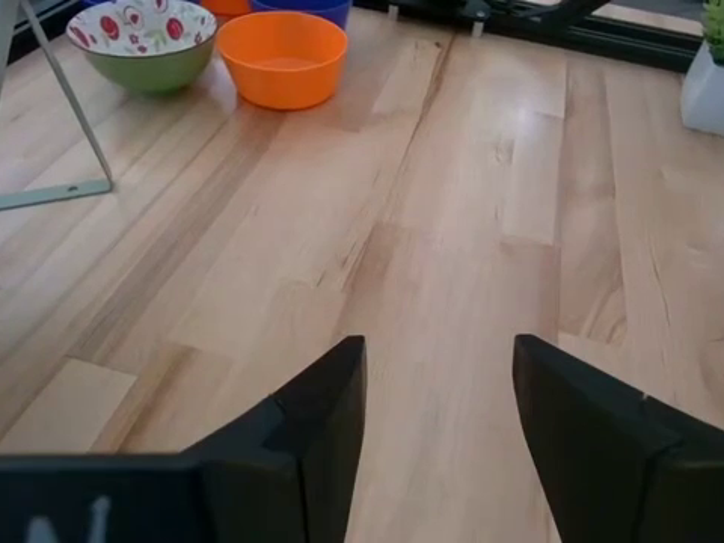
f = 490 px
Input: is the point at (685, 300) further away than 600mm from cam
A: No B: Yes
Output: A: No
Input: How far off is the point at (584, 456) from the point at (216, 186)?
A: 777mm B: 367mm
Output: B: 367mm
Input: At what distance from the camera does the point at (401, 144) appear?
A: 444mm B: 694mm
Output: A: 444mm
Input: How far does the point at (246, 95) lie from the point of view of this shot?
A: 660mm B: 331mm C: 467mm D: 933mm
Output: C: 467mm
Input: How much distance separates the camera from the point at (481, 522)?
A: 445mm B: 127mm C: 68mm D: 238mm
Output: D: 238mm
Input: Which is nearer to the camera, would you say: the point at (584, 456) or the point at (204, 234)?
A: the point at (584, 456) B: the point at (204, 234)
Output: A: the point at (584, 456)
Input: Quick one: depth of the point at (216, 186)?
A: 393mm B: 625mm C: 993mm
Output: A: 393mm
